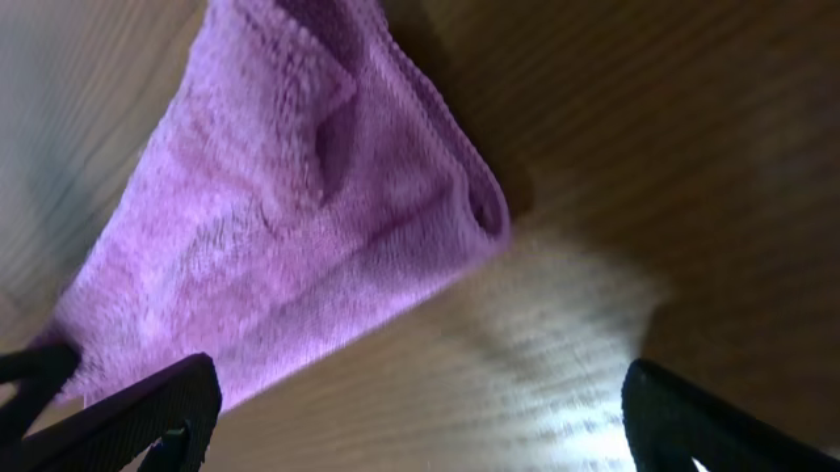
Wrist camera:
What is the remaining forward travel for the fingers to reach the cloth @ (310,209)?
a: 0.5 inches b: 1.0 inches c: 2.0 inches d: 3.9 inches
c
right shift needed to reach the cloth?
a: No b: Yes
a
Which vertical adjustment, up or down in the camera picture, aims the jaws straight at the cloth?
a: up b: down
a
